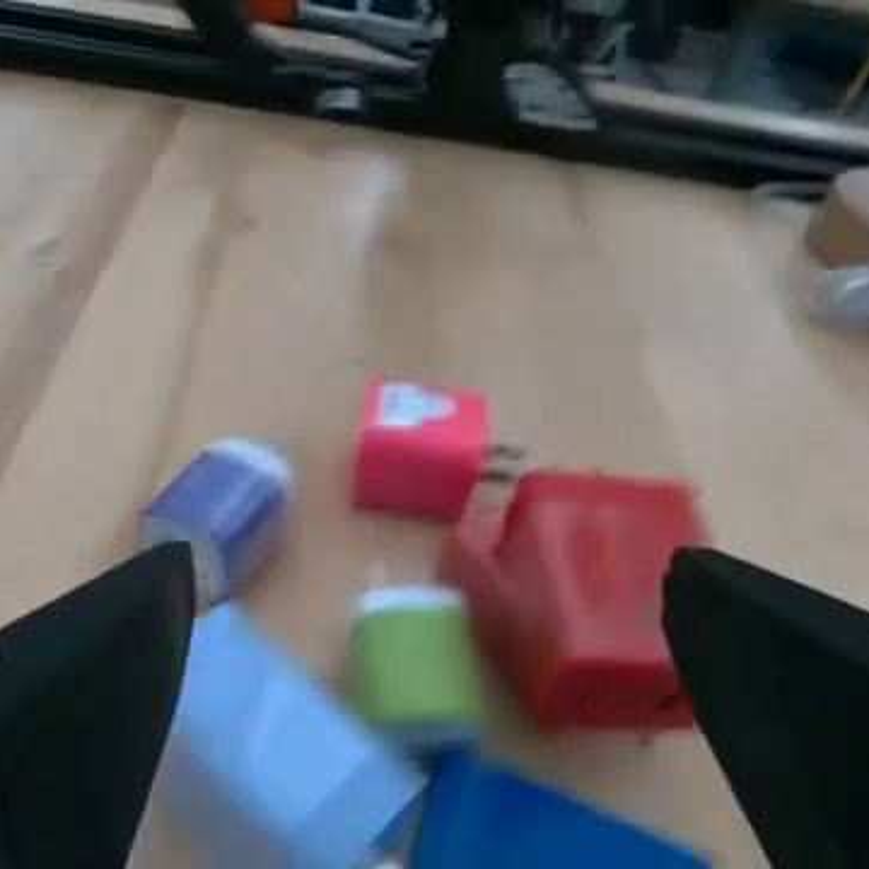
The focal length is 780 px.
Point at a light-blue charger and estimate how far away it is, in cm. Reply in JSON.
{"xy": [286, 761], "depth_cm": 14.4}
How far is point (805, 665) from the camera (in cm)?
7.6
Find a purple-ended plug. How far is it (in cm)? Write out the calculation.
Location: (218, 512)
Edges: (182, 471), (271, 553)
Size in the image = √((271 - 182)² + (553 - 471)²) = 121 px
Real size ≈ 3.4 cm
Distance from the camera = focal length · real size / size in the image = 780 · 3.4 / 121 = 21.9 cm
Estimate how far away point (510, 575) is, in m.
0.204
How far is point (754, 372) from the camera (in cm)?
35.0
